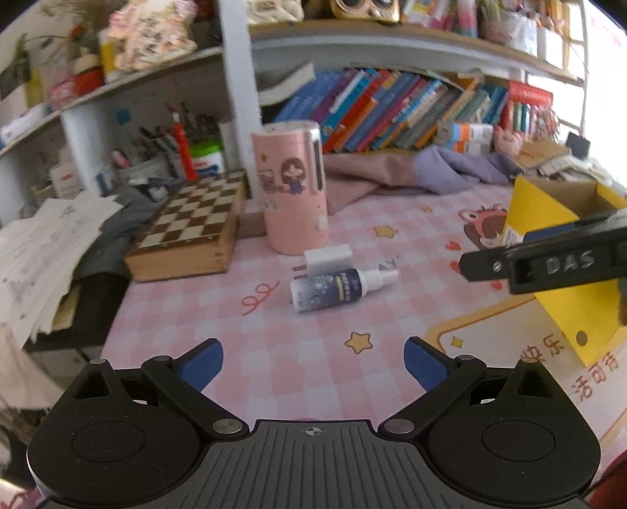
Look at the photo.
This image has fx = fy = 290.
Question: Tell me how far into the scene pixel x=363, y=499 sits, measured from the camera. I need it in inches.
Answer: 1.6in.

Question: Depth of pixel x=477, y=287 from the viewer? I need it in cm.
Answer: 31.3cm.

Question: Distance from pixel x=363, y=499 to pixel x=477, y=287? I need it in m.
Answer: 0.331m.

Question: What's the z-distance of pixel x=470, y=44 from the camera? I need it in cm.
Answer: 42.4cm.

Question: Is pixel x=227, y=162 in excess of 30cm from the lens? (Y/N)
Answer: Y.

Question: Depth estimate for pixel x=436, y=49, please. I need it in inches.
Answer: 19.9in.

